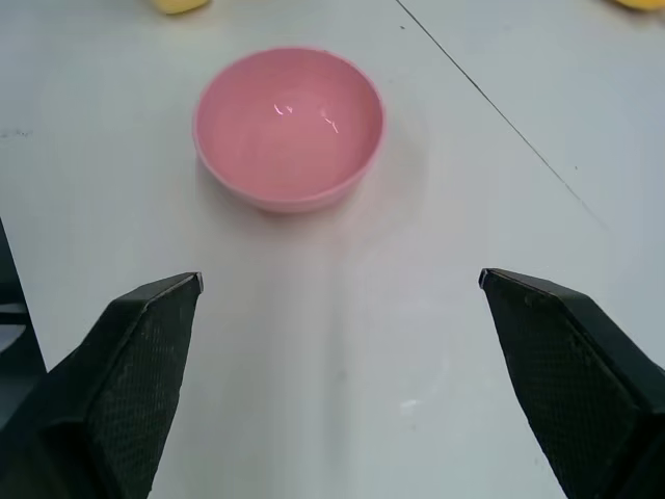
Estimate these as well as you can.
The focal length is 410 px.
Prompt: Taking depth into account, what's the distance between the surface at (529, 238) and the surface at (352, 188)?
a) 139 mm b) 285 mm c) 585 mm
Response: a

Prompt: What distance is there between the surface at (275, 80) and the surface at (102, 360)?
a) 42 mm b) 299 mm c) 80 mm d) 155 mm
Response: b

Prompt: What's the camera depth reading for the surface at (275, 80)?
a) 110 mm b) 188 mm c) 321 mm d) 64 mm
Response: c

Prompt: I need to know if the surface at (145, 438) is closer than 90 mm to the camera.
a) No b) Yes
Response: b

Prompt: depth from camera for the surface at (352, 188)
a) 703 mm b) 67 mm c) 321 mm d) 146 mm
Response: c

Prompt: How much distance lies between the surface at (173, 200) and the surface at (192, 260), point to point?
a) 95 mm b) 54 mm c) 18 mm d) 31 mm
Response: b

